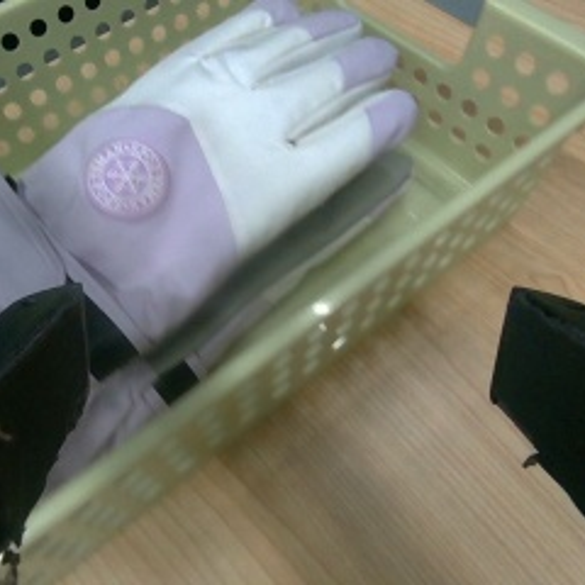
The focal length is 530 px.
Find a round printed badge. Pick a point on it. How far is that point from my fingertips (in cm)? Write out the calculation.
Where the fingertips would meet: pixel (279, 332), depth ~ 11.2 cm
Round printed badge: pixel (125, 164), depth ~ 18.6 cm
Forward = object depth - fingertip depth = 18.6 - 11.2 = 7.4 cm
Right of the fingertips ~ -4.8 cm
Down from the fingertips ~ -5.4 cm
Straight-line distance = sqrt(forward**2 + right**2 + down**2) = sqrt(7.4**2 + (-4.8)**2 + (-5.4)**2) = 10.3 cm
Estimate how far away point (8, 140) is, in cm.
27.6
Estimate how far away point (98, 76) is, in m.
0.286
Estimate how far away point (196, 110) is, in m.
0.196
